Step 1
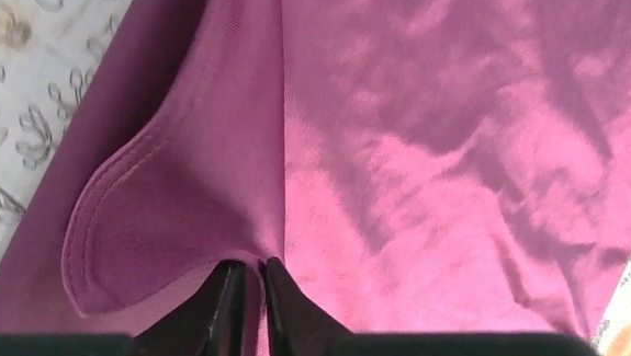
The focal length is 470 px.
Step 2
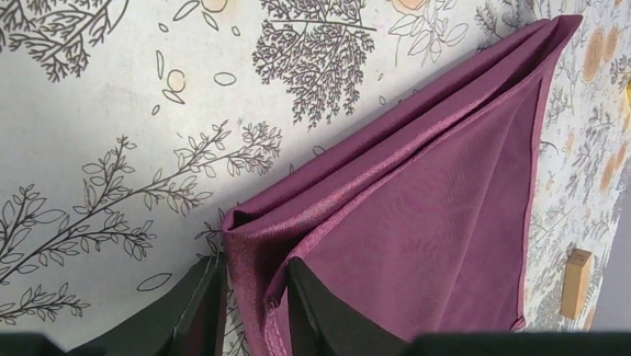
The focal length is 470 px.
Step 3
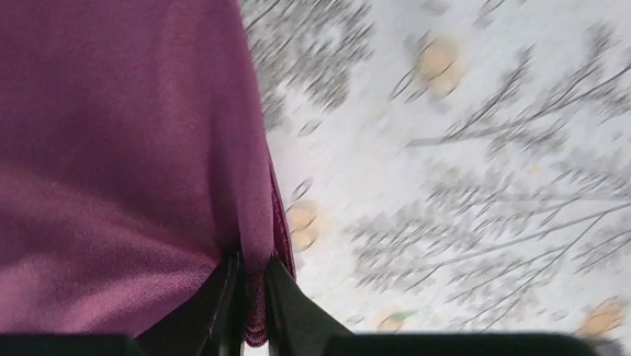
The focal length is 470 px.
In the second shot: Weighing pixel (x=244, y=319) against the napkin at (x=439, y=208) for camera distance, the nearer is pixel (x=244, y=319).
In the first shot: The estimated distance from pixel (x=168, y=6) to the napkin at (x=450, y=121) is 12 cm.
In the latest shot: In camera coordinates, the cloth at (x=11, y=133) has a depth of 12 cm.
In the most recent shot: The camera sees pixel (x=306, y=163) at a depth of 14 cm.
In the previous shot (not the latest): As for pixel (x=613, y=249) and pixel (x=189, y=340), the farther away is pixel (x=613, y=249).
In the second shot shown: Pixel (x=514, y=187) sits 32 cm from the camera.
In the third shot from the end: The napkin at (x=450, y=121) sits 20 cm from the camera.
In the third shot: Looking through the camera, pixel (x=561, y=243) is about 18 cm away.
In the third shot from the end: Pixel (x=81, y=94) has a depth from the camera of 12 cm.
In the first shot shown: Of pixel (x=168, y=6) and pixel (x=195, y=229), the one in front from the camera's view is pixel (x=168, y=6).
